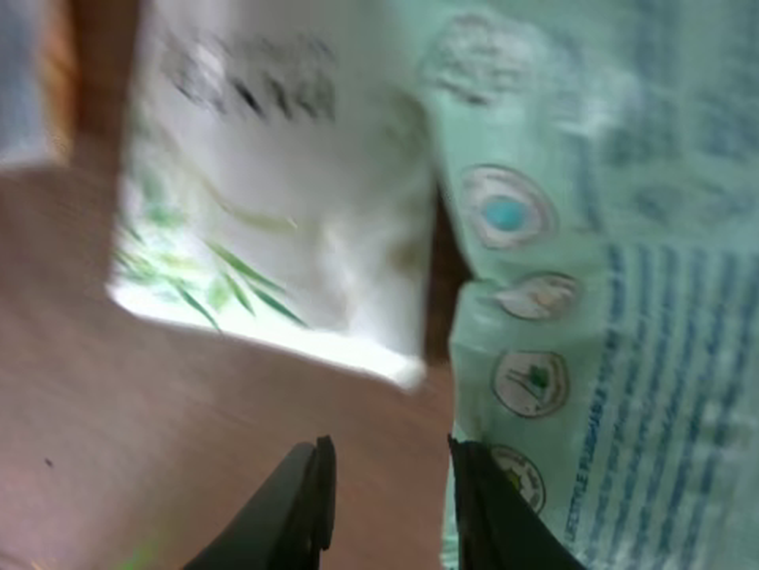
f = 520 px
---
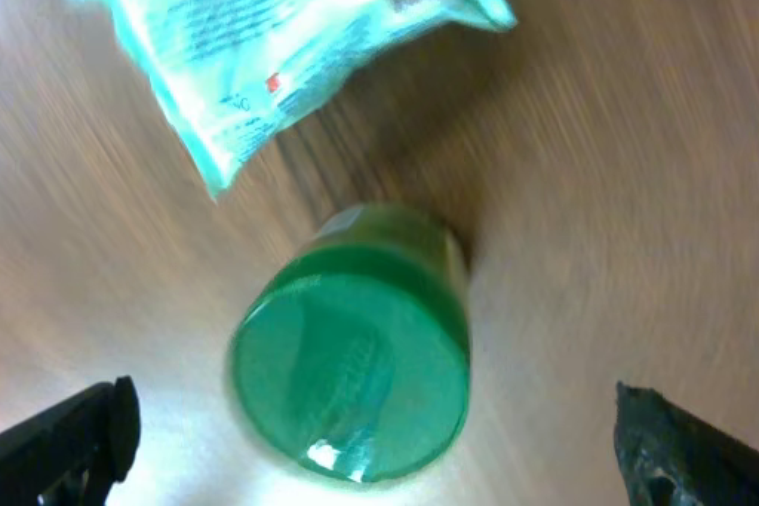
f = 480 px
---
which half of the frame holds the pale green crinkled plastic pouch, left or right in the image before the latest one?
right
